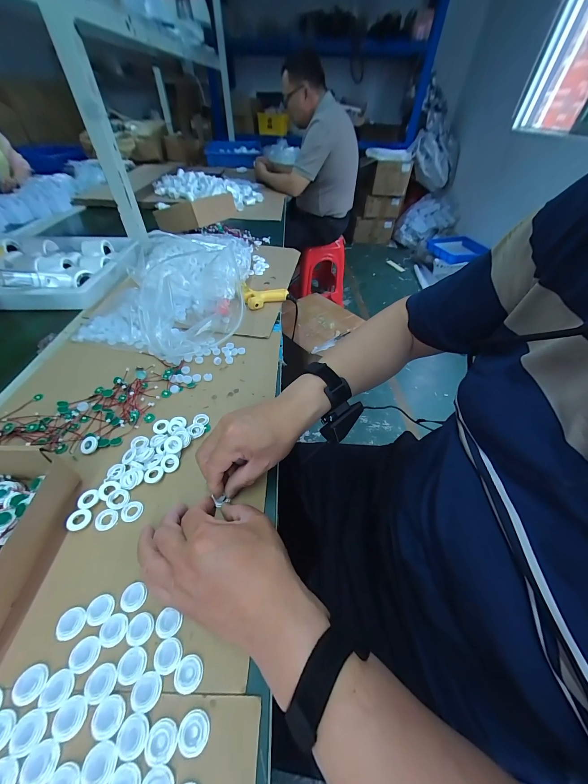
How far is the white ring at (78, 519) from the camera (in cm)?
30.3
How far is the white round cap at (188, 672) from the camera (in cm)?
22.6
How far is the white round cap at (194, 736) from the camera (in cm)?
20.6
